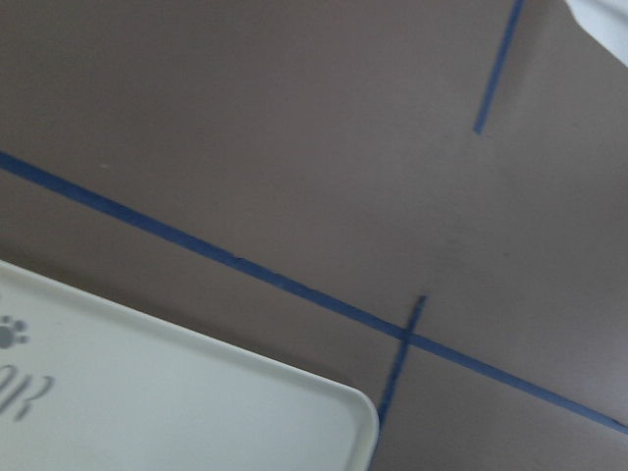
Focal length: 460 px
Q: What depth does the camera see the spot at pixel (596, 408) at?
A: It's about 473 mm away.
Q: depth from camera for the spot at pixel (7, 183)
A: The spot at pixel (7, 183) sits about 283 mm away.
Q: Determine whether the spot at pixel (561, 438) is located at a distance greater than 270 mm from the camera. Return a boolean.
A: true
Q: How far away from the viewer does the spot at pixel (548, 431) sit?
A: It's roughly 444 mm from the lens.
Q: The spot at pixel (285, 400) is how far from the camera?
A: That's 339 mm.
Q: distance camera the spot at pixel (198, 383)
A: Looks like 316 mm.
